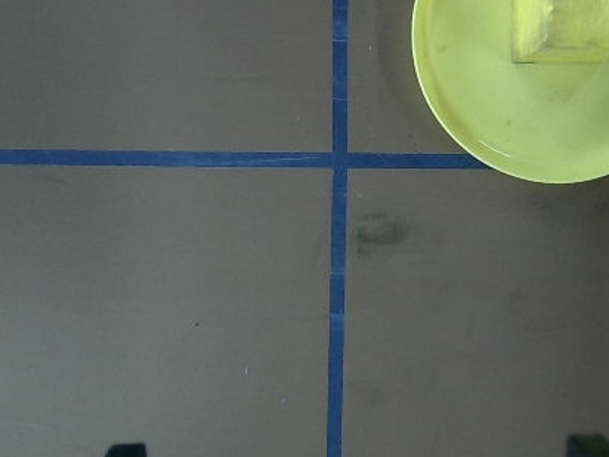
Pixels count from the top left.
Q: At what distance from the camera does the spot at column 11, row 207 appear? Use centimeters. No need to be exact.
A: 44 cm
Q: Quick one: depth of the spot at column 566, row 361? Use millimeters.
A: 458 mm
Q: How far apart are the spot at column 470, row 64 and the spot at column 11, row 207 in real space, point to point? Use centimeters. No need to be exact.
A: 31 cm
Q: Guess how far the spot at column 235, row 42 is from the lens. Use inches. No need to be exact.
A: 17 in
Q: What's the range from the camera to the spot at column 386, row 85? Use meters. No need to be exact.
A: 0.44 m
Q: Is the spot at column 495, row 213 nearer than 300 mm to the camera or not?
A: no
